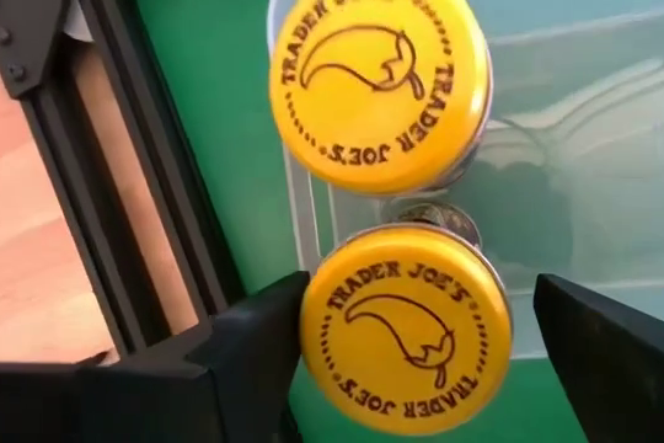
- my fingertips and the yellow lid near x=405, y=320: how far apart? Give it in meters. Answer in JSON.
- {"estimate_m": 0.025}
